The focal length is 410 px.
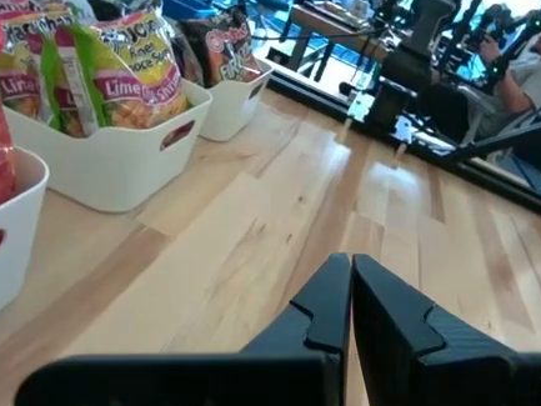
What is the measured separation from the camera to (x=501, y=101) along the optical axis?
2253 millimetres

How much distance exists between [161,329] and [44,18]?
0.274 m

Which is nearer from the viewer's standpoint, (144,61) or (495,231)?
(144,61)

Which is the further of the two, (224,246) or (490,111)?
(490,111)

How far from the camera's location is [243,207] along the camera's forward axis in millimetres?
408

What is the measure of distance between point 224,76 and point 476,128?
240.4cm

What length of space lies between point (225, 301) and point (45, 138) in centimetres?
17.7

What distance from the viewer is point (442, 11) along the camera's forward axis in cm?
61.5

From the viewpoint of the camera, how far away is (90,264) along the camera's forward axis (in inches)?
11.45

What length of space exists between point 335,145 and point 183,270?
388mm

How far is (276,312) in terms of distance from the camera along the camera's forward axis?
30.7 cm

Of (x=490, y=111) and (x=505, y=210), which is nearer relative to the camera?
(x=505, y=210)

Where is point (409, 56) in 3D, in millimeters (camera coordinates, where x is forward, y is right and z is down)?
(662, 235, -248)

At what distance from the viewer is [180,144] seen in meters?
0.372

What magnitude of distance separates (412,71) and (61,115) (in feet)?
1.799

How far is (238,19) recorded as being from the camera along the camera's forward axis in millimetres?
484

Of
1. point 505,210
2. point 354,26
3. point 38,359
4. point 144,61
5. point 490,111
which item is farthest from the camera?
point 490,111

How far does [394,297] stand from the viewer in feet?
0.247

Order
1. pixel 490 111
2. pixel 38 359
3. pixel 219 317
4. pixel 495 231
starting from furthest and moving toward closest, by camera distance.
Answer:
pixel 490 111
pixel 495 231
pixel 219 317
pixel 38 359

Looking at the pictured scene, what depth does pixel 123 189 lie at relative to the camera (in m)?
0.326

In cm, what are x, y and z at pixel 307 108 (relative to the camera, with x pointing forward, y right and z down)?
(74.2, 7.1, -17.5)

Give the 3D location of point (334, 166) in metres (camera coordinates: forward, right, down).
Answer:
(0.562, 0.090, -0.051)

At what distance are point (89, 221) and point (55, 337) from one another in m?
0.105
